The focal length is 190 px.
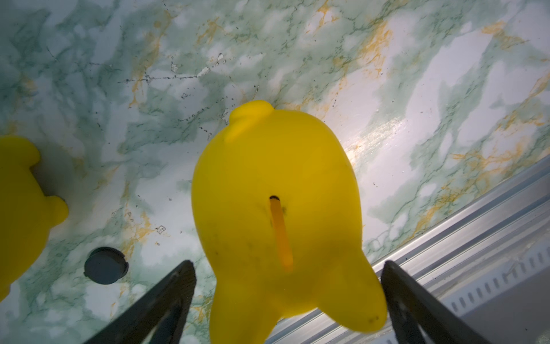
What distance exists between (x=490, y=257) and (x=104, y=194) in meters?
0.404

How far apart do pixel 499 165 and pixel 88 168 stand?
38.3 cm

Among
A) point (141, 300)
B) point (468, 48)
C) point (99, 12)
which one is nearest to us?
point (141, 300)

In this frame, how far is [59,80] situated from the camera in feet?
0.485

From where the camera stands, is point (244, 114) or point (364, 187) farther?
point (364, 187)

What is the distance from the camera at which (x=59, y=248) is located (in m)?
0.182

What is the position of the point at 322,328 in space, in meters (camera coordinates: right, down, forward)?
(0.046, 0.186, 0.229)

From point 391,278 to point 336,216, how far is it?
0.111 feet

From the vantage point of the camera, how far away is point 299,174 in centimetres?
8.9

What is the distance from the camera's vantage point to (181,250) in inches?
7.51

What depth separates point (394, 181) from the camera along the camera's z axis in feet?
0.617

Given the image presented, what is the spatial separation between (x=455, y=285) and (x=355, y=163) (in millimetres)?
192

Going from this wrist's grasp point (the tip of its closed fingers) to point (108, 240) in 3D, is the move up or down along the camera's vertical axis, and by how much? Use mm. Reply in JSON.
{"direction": "down", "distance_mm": 19}

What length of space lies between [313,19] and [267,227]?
0.487 feet

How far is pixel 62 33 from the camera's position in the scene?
140mm

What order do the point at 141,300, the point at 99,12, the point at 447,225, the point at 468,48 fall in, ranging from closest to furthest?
1. the point at 141,300
2. the point at 99,12
3. the point at 468,48
4. the point at 447,225

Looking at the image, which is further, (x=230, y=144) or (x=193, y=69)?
(x=193, y=69)

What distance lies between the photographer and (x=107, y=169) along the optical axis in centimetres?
16.7

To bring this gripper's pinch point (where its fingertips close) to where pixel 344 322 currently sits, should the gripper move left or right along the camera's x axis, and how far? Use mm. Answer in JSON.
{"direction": "right", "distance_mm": 23}

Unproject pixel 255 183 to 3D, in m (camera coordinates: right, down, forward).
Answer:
(-0.013, 0.009, 0.089)

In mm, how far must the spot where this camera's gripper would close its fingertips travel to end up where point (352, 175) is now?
57

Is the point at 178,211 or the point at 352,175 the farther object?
the point at 178,211

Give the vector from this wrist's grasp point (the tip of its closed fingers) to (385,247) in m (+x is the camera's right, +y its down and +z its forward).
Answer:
(0.108, 0.035, 0.111)

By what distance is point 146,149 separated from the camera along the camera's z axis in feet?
0.540

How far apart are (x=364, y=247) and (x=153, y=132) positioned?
0.746ft

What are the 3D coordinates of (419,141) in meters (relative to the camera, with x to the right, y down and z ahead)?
(0.126, -0.018, 0.180)

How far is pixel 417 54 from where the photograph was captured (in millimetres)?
161
